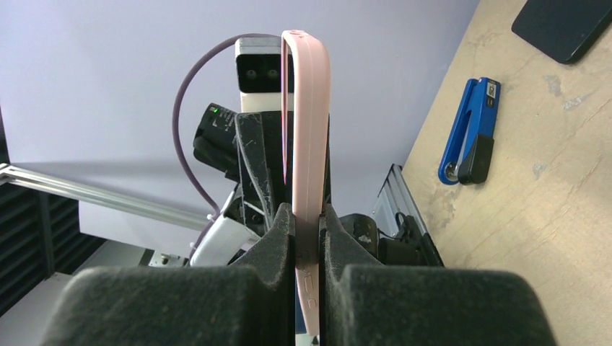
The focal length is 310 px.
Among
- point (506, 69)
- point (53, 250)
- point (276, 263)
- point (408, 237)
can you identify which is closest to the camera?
point (276, 263)

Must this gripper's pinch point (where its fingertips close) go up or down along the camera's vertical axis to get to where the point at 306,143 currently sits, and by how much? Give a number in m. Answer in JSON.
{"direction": "up", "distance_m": 0.027}

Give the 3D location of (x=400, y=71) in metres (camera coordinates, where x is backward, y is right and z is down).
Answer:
(-0.631, 0.178, -0.217)

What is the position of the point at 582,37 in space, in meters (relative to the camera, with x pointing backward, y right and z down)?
(-0.295, 0.257, -0.135)

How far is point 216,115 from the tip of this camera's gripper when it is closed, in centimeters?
22.9

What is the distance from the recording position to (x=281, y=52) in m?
0.251

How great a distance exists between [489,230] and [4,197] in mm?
3048

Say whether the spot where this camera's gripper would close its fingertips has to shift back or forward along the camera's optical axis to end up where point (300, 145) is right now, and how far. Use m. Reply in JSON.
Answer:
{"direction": "back", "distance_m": 0.046}

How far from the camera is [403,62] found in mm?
622

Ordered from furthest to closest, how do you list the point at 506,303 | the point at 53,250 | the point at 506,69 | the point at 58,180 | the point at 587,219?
1. the point at 53,250
2. the point at 58,180
3. the point at 506,69
4. the point at 587,219
5. the point at 506,303

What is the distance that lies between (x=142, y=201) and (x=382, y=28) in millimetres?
710

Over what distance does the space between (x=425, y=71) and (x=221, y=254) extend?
0.516 m

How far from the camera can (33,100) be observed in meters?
0.703

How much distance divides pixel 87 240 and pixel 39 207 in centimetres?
71.9

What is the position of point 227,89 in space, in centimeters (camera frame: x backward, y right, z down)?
(-66.5, -17.9, -18.8)

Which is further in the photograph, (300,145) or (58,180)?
(58,180)

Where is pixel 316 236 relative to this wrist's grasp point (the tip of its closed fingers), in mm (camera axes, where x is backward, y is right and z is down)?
(48, 3, 4)

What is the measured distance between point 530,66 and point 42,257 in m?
3.535

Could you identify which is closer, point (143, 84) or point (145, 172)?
point (143, 84)

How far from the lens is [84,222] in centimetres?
106.9

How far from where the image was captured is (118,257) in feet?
10.500

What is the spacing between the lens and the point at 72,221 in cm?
287.7

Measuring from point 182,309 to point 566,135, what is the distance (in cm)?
37.1

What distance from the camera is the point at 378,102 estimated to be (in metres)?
0.665

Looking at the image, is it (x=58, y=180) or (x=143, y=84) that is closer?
(x=143, y=84)

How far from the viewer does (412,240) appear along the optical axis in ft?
1.731

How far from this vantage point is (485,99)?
40.5cm
